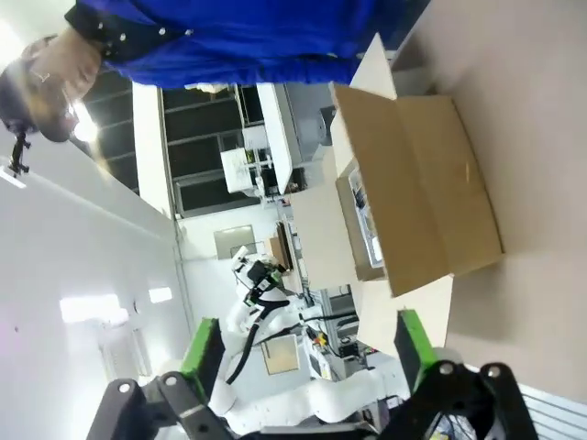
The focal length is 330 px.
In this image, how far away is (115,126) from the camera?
4709 mm

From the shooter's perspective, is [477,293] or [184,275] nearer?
[477,293]

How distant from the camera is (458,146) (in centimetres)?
41.4

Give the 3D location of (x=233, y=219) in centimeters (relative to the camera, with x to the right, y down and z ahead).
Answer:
(-99.4, -11.7, 539.1)

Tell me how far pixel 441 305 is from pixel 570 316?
17.4 centimetres

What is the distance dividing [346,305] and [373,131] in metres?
2.03

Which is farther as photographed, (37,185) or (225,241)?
(225,241)

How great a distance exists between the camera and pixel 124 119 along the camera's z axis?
4748mm

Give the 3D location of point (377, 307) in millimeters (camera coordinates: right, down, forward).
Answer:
(160, 155, 614)

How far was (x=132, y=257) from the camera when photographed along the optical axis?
3.57 metres

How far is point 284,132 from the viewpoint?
1834mm

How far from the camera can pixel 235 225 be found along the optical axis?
5.40 m

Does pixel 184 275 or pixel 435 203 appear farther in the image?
pixel 184 275

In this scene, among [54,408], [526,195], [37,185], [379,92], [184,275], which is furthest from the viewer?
[184,275]

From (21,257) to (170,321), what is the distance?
2681mm

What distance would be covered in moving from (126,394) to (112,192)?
3.91 metres

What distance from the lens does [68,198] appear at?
2486 mm

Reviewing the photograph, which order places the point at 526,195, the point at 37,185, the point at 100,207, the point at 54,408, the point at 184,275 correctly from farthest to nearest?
1. the point at 184,275
2. the point at 100,207
3. the point at 37,185
4. the point at 54,408
5. the point at 526,195

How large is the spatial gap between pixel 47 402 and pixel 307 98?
11.651ft

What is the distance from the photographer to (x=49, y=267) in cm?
203.3

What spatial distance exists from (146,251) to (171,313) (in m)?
0.93

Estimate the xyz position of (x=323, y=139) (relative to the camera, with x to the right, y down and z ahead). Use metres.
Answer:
(0.235, -0.702, 2.620)

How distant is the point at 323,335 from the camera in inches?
89.79
